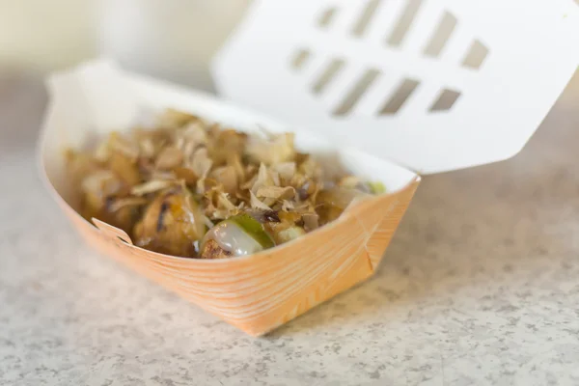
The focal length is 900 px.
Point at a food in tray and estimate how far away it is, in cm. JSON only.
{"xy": [208, 187], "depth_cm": 39.2}
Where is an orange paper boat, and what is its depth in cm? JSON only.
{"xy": [226, 278], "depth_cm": 33.3}
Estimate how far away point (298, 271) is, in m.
0.340
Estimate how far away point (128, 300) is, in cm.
39.7
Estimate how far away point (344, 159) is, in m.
0.405
